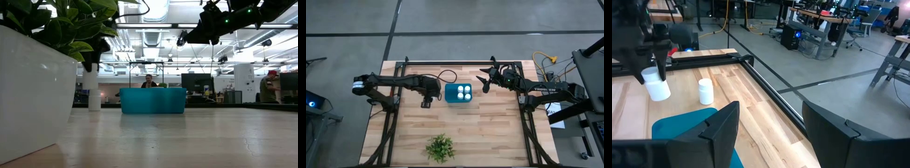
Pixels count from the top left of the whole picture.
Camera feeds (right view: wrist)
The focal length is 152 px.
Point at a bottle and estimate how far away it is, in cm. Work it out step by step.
Position in the image: (657, 87)
Endpoints: (648, 67), (663, 100)
Size in pixels = √((663 − 648)² + (100 − 67)²) = 36 px
Actual size ≈ 7.8 cm
Depth = focal length × actual size ÷ size in pixels = 152 × 7.8 ÷ 36 = 32.9 cm
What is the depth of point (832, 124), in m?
0.071
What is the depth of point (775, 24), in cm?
551.8
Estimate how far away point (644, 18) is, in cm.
25.8
